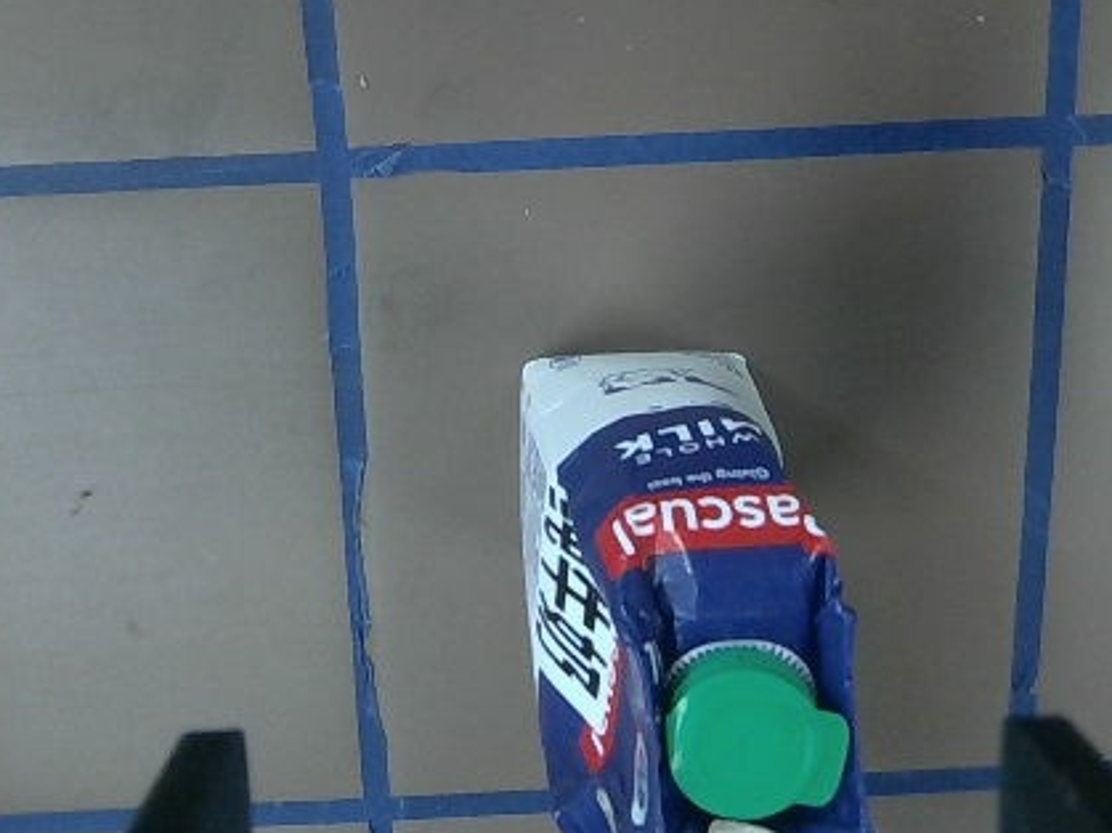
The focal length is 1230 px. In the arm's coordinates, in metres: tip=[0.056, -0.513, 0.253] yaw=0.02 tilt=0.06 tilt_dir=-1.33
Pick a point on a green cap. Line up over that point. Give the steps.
Green cap: at (752, 749)
Spot straight below the gripper: (556, 375)
Offset right in the image ≈ 0.032 m
Offset up in the image ≈ -0.042 m
Image right, in the arm's axes = (cos(yaw), sin(yaw)) = (cos(0.02), sin(0.02)) = (1.000, 0.020)
Image up, in the arm's axes = (-sin(yaw), cos(yaw)) = (-0.020, 1.000)
Move = offset right × image right + offset up × image up = 0.032 × (1.000, 0.020) + (-0.042) × (-0.020, 1.000) = (0.033, -0.041) m
Target = tip + move = (0.056, -0.513) + (0.033, -0.041) = (0.089, -0.554) m
Length of the move = √(0.033² + (-0.041)²) = 0.053 m
Lined up already (within 0.02 m)? 0.053 ≥ 0.02, so no
